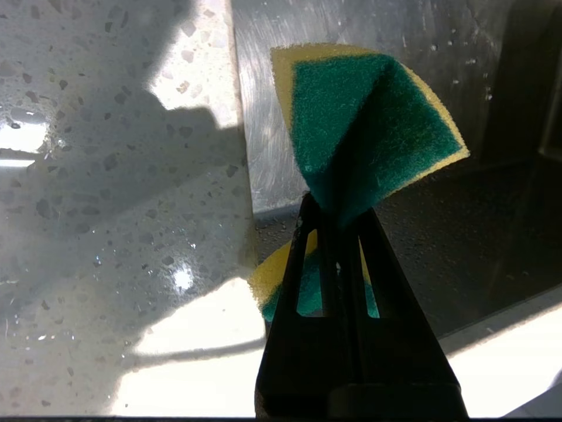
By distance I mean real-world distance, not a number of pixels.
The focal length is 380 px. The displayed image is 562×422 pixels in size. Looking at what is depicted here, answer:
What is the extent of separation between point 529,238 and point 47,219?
0.37 metres

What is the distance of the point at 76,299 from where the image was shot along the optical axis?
125 millimetres

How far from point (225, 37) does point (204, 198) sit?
5.0cm

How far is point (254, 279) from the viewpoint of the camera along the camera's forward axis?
0.462 ft

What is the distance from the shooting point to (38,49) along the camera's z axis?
98 mm

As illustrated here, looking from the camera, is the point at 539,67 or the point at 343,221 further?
the point at 539,67

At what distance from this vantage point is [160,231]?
0.417 feet

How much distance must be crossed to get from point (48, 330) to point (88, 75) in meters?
0.08

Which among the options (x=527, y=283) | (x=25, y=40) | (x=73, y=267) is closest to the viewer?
(x=25, y=40)

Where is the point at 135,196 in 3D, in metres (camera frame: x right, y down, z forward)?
(-0.045, -0.004, 0.120)

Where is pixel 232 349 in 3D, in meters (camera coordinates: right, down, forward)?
(-0.021, 0.057, 0.156)

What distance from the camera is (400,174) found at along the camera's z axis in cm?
9.3

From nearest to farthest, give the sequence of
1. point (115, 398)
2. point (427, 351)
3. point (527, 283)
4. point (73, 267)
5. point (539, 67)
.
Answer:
point (427, 351) < point (73, 267) < point (115, 398) < point (527, 283) < point (539, 67)

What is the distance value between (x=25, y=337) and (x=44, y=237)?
3.5cm

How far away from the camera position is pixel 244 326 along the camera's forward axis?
6.10 inches

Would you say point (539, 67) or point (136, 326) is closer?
point (136, 326)

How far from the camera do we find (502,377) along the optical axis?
26.2 centimetres

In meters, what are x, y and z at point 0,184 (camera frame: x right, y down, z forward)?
(-0.076, -0.007, 0.106)

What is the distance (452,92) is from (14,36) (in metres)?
0.43

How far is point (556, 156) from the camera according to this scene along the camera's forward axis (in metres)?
0.48

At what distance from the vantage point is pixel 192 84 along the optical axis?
114 mm

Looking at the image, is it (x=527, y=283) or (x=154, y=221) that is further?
(x=527, y=283)
